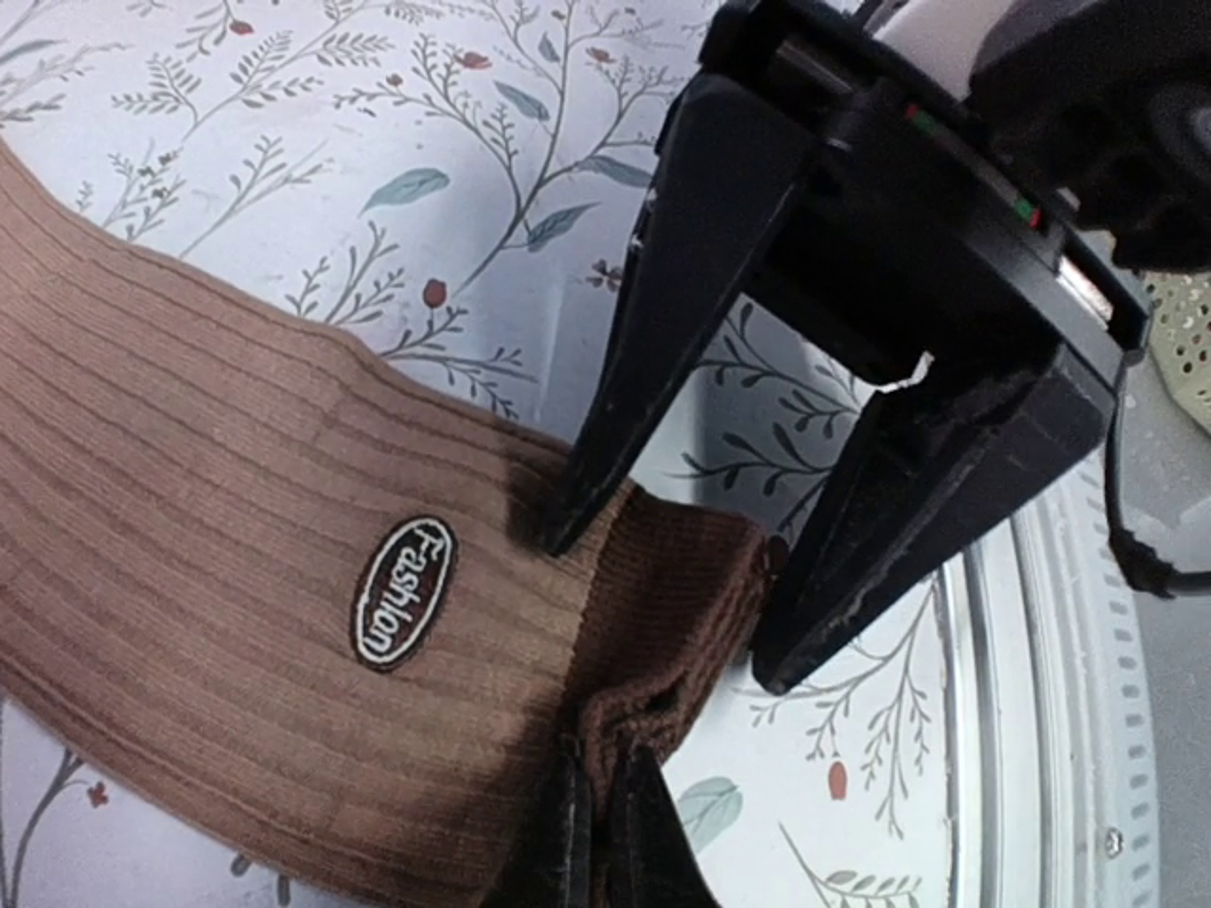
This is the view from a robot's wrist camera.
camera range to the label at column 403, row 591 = 9.9cm
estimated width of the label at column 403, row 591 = 1.4cm
